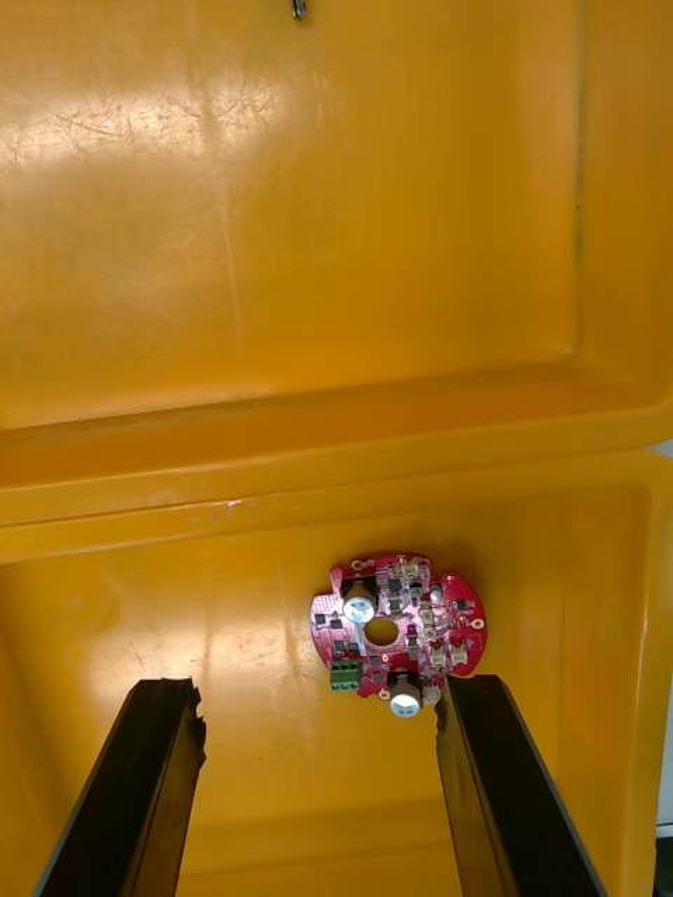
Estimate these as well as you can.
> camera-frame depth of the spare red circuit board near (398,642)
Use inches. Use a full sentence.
The spare red circuit board near (398,642) appears at a camera distance of 11.4 inches.
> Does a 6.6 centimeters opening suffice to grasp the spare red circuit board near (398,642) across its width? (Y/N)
N
